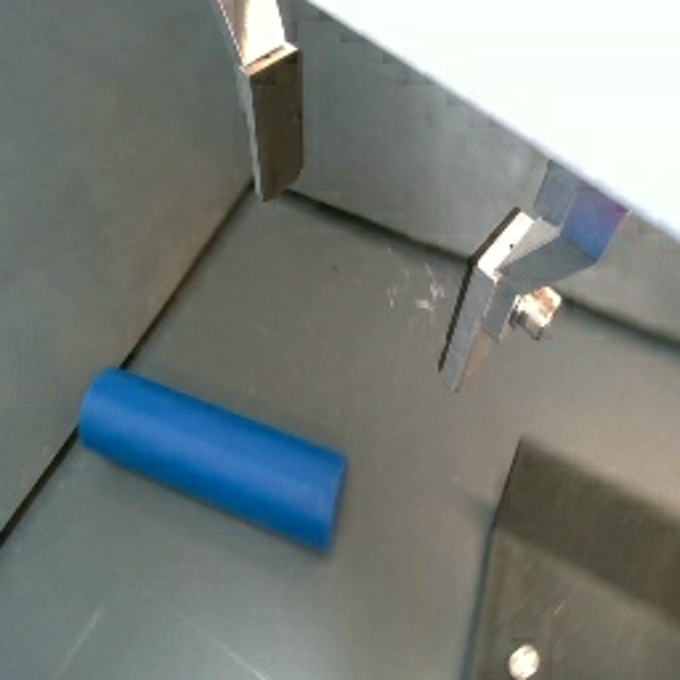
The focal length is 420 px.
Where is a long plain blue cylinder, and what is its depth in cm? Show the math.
Location: (288, 484)
Edges: (82, 403), (336, 504)
Size in the image = √((336 - 82)² + (504 - 403)²) = 273 px
Physical size ≈ 15.0 cm
Depth = focal length · physical size / size in the image = 420 · 15.0 / 273 = 23.1 cm
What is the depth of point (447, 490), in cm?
24.6
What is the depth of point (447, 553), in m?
0.23
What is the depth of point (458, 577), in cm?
22.4
